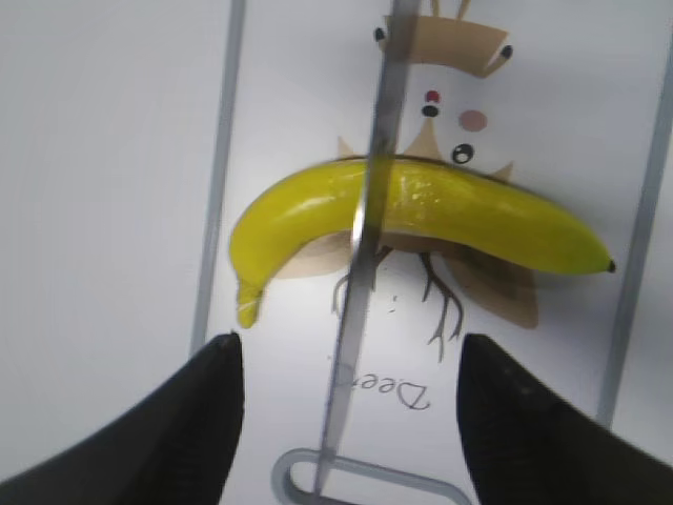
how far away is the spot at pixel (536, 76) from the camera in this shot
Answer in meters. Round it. 0.25 m from the camera.
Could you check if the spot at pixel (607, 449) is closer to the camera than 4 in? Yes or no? yes
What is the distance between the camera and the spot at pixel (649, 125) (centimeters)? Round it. The depth is 24 cm.
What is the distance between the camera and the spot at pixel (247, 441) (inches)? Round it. Estimated at 11 in.
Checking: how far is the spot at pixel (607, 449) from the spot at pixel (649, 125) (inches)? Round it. Roughly 9 in.
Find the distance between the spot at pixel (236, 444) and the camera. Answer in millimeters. It's roughly 118 mm from the lens.
